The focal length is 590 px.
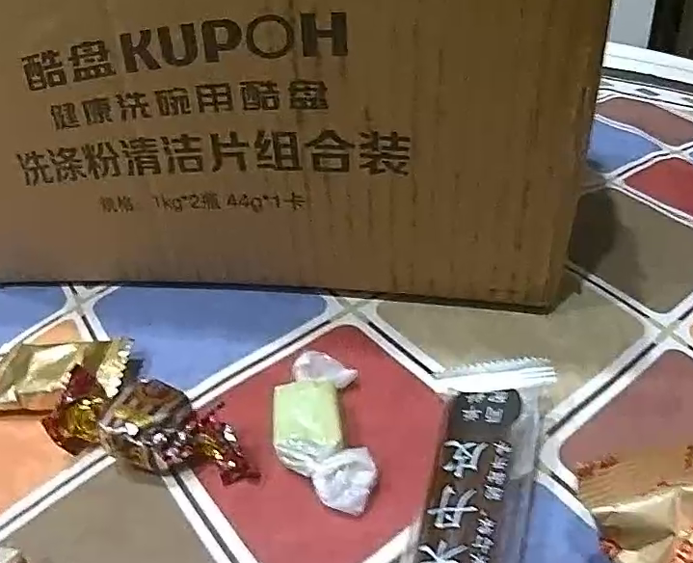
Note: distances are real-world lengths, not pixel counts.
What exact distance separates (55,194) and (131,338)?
0.062m

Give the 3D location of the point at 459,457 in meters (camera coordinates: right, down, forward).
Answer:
(0.025, 0.039, 0.127)

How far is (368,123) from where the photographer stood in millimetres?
156

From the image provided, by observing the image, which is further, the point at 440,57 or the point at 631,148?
the point at 631,148

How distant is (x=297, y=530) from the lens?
0.431 feet

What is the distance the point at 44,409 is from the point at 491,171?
0.151m

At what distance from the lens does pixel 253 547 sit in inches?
5.06

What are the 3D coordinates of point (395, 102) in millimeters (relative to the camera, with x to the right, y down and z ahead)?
(11, -47, 150)

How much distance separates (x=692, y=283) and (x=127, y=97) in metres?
0.204

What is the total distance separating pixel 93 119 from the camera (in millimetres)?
169

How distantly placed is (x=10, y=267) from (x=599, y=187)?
0.848ft

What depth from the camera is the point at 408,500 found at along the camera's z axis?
0.446ft

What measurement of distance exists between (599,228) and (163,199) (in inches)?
6.55

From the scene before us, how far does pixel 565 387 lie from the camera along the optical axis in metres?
0.162

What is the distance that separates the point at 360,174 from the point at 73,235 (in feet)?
0.358

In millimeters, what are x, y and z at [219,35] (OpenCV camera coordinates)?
(-35, -67, 147)

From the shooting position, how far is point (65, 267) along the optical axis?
0.703ft

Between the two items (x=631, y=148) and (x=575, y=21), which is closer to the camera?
(x=575, y=21)

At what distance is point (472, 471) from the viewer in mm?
122

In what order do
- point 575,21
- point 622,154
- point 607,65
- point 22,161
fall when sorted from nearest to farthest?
point 575,21 → point 22,161 → point 622,154 → point 607,65

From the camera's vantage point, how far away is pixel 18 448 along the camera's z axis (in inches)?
6.26

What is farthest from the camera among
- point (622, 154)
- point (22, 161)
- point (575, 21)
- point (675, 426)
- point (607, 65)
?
point (607, 65)

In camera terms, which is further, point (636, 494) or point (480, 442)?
point (480, 442)
